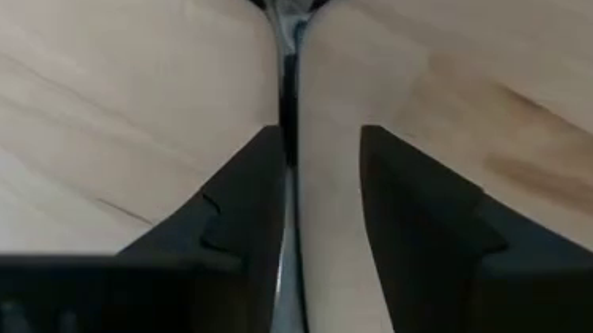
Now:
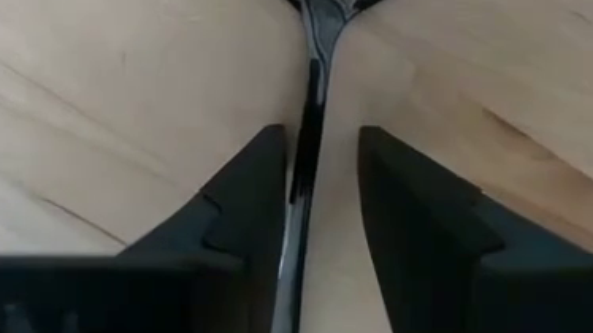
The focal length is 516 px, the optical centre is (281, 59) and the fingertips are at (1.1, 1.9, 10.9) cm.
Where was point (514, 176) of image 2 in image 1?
[534, 148]
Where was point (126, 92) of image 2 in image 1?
[154, 94]
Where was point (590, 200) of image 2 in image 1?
out of view
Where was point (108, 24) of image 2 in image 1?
[133, 34]
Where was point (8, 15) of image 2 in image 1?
[47, 34]
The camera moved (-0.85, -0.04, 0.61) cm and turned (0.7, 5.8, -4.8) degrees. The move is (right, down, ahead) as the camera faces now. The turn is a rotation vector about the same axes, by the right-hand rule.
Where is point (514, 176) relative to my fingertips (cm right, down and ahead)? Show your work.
Match in image 1: (534, 148)
Lens distortion: small
Corrected for the turn = (534, 148) rotated by (-0.7, -5.8, 4.8) degrees = (465, 169)
Shift in x = 465 - 514 = -49 px
Pixels from centre = 465 - 281 = 184 px
Depth = (focal length × move right - pixels from centre × move ahead) / shift = (516 × (-0.85) - 184 × 0.61) / (-49) = (-438.6 - 112.24) / (-49) = -550.84 / (-49) = 11.2 cm
Right of the camera = (x - centre x) × depth / focal length = (514 - 281) × 11.2 / 516 = 5.1 cm
Down from the camera = (y - centre y) × depth / focal length = (176 - 59) × 11.2 / 516 = 2.5 cm
Offset = (right, down, depth) - fingertips = (5.1, 2.5, 11.2) - (1.1, 1.9, 10.9) = (4.0, 0.6, 0.3) cm
Between the fingers? maybe
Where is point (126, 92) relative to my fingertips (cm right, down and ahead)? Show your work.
Match in image 1: (154, 94)
Lens distortion: small
Corrected for the turn = (154, 94) rotated by (-0.7, -5.8, 4.8) degrees = (94, 88)
Shift in x = 94 - 126 = -32 px
Pixels from centre = 94 - 281 = -187 px
Depth = (focal length × move right - pixels from centre × move ahead) / shift = (516 × (-0.85) - (-187) × 0.61) / (-32) = (-438.6 - (-114.07)) / (-32) = -324.53 / (-32) = 10.1 cm
Right of the camera = (x - centre x) × depth / focal length = (126 - 281) × 10.1 / 516 = -3.0 cm
Down from the camera = (y - centre y) × depth / focal length = (92 - 59) × 10.1 / 516 = 0.6 cm
Offset = (right, down, depth) - fingertips = (-3.0, 0.6, 10.1) - (1.1, 1.9, 10.9) = (-4.1, -1.3, -0.8) cm
Between the fingers? maybe
